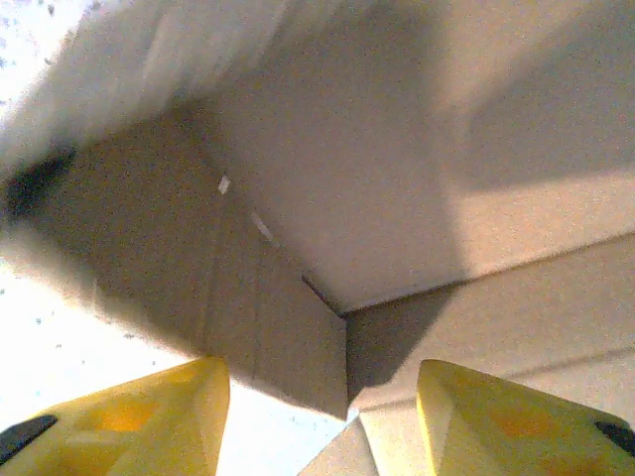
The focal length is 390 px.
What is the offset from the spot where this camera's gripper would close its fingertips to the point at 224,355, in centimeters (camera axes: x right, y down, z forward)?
(-2.6, -0.3, 0.9)

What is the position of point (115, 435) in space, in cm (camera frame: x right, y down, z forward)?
(-3.1, 3.0, 5.9)

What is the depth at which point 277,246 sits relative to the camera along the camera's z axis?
146mm

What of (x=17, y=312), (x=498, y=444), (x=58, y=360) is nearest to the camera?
(x=498, y=444)

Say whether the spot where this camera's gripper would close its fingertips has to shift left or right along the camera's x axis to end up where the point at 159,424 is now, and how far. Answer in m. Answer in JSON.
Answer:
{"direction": "left", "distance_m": 0.027}

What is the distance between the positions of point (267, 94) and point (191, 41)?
0.91 inches

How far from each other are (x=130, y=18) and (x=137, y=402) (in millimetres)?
81

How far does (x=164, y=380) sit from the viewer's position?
77 mm

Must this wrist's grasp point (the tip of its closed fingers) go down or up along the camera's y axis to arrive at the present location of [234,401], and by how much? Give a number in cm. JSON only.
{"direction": "down", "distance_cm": 5.8}

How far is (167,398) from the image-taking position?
70 millimetres

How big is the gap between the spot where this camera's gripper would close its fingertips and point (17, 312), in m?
0.101

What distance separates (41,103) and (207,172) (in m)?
0.042

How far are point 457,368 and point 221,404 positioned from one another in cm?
5.4

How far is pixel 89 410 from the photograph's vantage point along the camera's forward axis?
0.065m

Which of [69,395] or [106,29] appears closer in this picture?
[106,29]

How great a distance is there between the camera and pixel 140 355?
0.159 m

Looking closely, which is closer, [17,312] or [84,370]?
[17,312]

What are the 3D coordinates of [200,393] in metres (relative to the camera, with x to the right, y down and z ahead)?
(-0.023, 0.030, 0.074)

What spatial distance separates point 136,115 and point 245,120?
29mm

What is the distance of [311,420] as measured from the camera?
11.22 inches

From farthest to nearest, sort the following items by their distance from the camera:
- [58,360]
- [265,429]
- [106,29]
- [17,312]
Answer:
1. [265,429]
2. [58,360]
3. [17,312]
4. [106,29]

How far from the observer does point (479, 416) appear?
0.210 feet

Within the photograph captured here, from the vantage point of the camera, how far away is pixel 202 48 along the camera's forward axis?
9.6 centimetres

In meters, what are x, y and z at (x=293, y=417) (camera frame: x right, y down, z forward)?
(-0.017, 0.125, 0.267)

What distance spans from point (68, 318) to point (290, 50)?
11.4cm

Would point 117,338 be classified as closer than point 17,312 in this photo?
No

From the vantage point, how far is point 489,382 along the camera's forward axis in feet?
0.248
